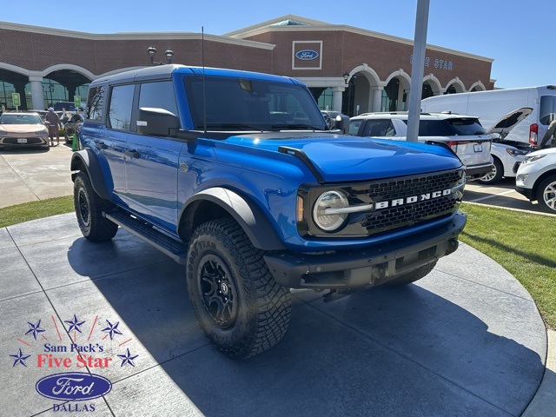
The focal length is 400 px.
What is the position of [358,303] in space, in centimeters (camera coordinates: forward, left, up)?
(385, -77, -91)

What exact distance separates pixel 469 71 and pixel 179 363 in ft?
196

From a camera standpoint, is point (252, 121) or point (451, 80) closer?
point (252, 121)

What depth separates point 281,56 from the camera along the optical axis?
39.4 m

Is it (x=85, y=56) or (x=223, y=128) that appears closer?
(x=223, y=128)

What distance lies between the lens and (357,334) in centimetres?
329

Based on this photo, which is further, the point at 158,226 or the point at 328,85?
the point at 328,85

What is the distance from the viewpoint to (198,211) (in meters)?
3.23

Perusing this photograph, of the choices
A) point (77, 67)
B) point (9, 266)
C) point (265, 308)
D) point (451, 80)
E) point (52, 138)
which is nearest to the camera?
point (265, 308)

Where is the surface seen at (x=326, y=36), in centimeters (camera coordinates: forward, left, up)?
(3838, -458, 1637)

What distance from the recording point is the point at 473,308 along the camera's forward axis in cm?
375

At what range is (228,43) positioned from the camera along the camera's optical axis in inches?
1465

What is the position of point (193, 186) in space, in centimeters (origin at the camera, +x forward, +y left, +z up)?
(318, 67, 17)

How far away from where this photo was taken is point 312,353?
3.02 metres

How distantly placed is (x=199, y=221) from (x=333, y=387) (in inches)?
63.7

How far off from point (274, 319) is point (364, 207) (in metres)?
0.93

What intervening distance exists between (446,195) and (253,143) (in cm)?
156

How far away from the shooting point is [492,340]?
3.22 metres

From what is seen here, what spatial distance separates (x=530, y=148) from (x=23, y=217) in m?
11.7

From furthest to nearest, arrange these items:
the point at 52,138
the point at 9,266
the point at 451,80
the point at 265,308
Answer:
the point at 451,80 → the point at 52,138 → the point at 9,266 → the point at 265,308

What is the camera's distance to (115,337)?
3176 mm

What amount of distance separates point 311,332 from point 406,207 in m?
1.31

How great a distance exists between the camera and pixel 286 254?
97.6 inches
